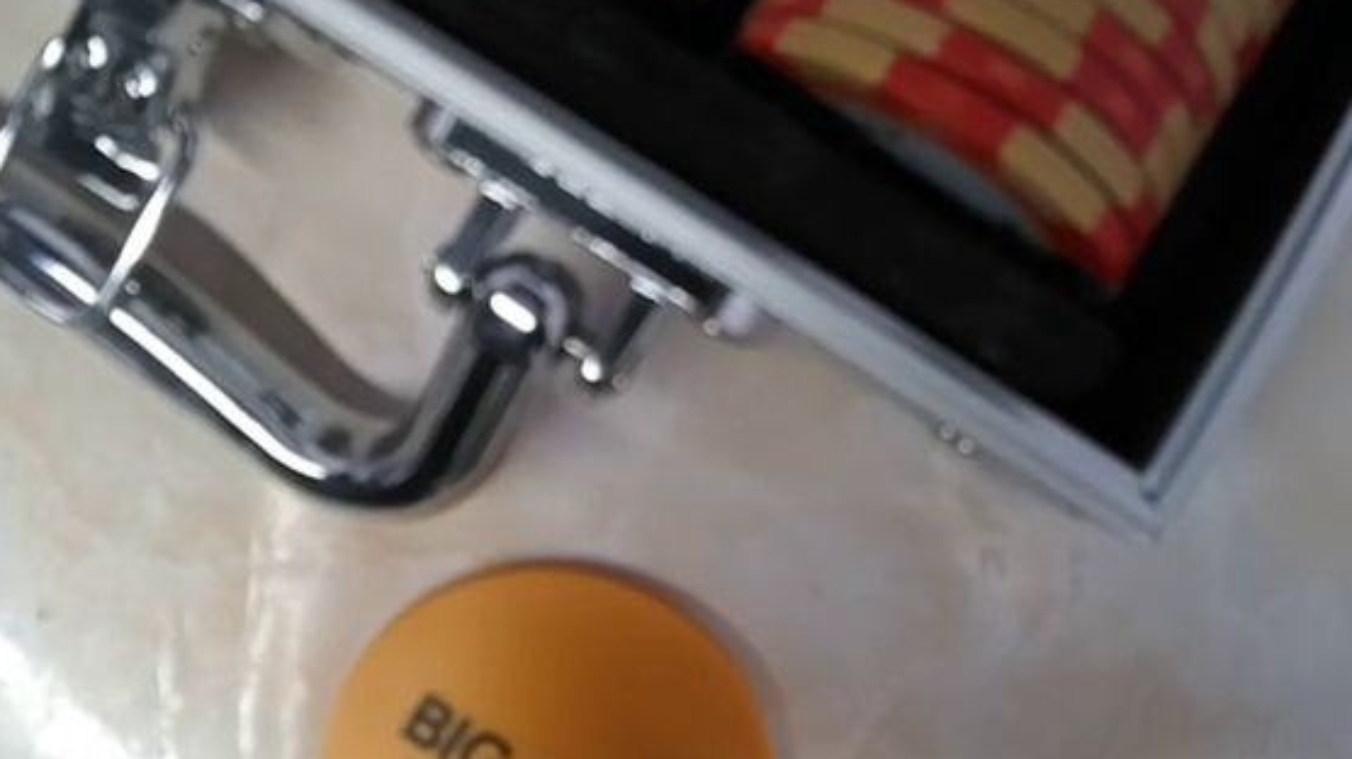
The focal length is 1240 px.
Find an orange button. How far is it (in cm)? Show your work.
Location: (543, 723)
Endpoints: (331, 722), (764, 722)
Apparent size = 764 - 331 = 433 px
True size: about 4.6 cm
Depth = focal length * true size / apparent size = 1240 * 4.6 / 433 = 13.2 cm
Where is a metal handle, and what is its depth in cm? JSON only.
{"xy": [57, 188], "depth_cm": 11.9}
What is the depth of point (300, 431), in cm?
12.2
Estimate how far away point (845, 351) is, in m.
0.099
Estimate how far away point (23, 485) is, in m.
0.134
